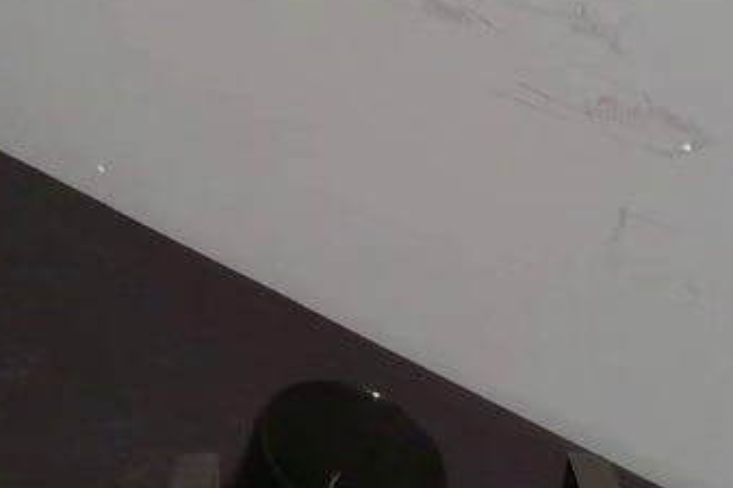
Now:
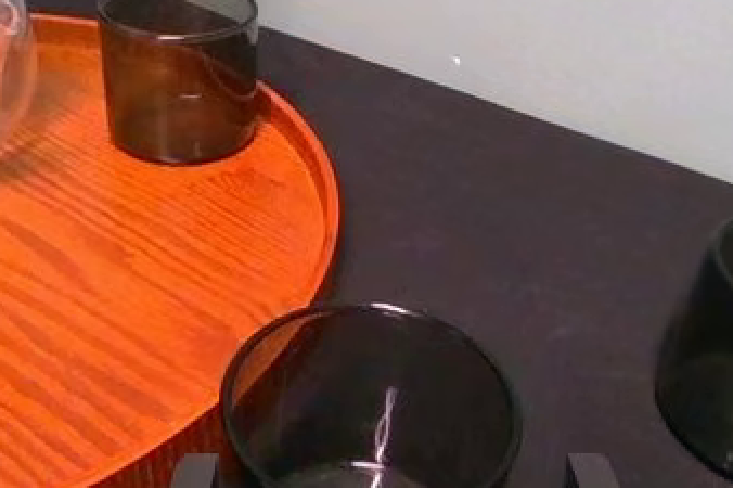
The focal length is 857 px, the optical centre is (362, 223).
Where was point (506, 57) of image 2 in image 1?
[147, 174]
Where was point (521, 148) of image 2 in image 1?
[145, 270]
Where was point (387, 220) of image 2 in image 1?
out of view
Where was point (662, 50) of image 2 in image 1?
[286, 193]
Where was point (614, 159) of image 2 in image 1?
[233, 289]
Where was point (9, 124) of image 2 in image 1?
out of view
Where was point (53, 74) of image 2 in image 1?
out of view
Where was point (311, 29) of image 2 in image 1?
out of view
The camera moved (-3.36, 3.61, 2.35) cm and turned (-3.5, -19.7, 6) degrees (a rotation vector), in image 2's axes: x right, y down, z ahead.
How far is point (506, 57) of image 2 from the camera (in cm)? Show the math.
Same point in image 1: (147, 174)
Lens distortion: small
With the camera's turn undone = (147, 174) rotated by (3.5, 19.7, -6) degrees = (439, 130)
Shift in y = 130 - 57 = 73 px
Pixels from centre = 130 - 223 = -93 px
Depth = (focal length * move down - pixels from centre * move ahead) / shift = (857 * 3.61 - (-93) * 2.35) / 73 = (3093.77 - (-218.55)) / 73 = 3312.32 / 73 = 45.4 cm
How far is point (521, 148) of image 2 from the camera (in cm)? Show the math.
Same point in image 1: (145, 270)
Lens distortion: small
With the camera's turn undone = (145, 270) rotated by (3.5, 19.7, -6) degrees = (447, 223)
Shift in y = 223 - 148 = 75 px
Pixels from centre = 223 - 223 = 0 px
Depth = (focal length * move down - pixels from centre * move ahead) / shift = (857 * 3.61 - 0 * 2.35) / 75 = (3093.77 - 0) / 75 = 3093.77 / 75 = 41.3 cm
